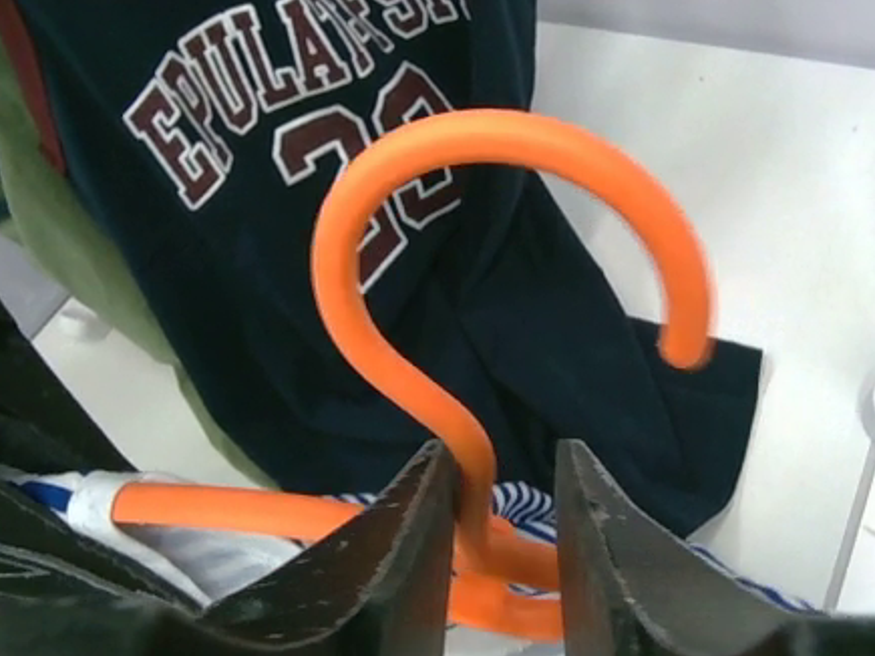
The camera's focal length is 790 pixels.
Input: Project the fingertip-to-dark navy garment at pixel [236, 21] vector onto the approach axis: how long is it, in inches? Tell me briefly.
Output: The dark navy garment: 12.0 inches.
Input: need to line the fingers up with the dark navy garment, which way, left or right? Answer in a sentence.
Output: Pretty sure it's left.
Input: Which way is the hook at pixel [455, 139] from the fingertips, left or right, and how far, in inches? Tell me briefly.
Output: Close to 0.2 inches to the left.
